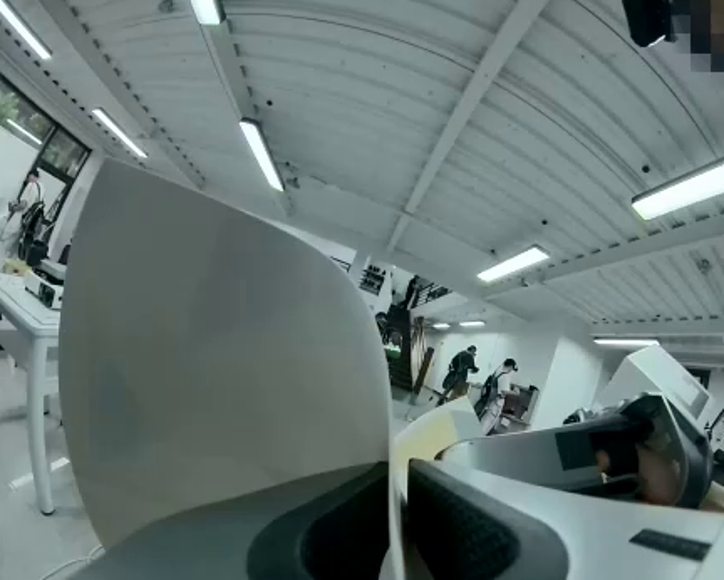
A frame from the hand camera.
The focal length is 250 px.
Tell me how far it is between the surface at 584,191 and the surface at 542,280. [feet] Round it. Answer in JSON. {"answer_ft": 5}
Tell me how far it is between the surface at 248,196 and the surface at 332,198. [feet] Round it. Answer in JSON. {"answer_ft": 6}
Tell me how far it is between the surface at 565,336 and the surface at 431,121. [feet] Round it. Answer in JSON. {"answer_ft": 14}
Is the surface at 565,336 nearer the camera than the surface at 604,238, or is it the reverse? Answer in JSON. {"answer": "surface at 604,238"}
